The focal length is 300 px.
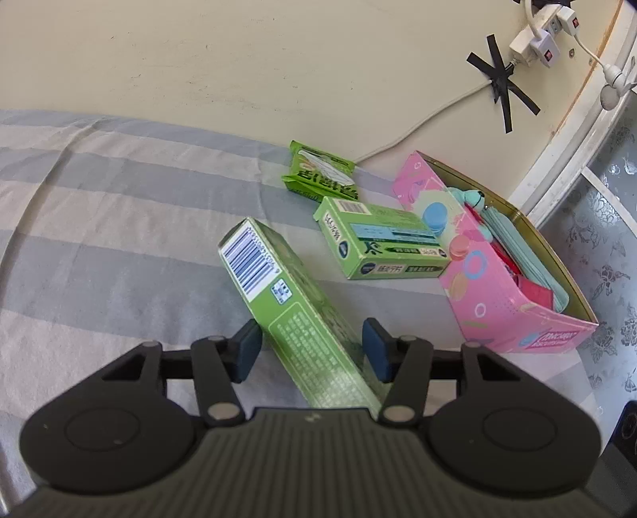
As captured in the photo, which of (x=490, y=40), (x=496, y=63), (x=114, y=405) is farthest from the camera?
(x=496, y=63)

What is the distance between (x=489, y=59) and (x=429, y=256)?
361 mm

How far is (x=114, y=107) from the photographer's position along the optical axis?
0.951 feet

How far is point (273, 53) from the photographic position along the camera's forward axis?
29.9cm

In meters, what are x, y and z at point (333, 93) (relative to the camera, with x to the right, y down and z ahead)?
(0.030, -0.218, 0.354)

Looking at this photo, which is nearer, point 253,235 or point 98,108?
point 253,235

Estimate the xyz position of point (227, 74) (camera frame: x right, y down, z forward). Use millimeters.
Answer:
(-103, -224, 306)

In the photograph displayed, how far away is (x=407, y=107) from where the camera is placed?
38.7 cm

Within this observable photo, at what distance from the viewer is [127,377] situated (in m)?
0.073

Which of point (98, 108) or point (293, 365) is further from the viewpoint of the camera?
point (98, 108)

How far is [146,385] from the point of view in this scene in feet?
0.217

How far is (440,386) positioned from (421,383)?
146mm

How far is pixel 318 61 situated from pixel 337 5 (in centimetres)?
8.2

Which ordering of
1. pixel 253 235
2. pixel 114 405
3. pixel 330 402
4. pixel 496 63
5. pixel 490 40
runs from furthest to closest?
1. pixel 496 63
2. pixel 490 40
3. pixel 253 235
4. pixel 330 402
5. pixel 114 405

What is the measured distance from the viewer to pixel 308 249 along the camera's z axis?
0.247 meters

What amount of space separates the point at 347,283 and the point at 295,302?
4.24 inches

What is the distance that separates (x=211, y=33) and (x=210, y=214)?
23.2 cm

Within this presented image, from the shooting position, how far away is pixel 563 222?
1.606 ft

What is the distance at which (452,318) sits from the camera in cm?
26.0

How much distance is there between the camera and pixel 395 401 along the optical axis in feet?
0.211

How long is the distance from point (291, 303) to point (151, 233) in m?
0.125

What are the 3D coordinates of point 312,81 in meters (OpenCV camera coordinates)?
(0.002, -0.227, 0.337)

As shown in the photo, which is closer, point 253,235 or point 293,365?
point 293,365
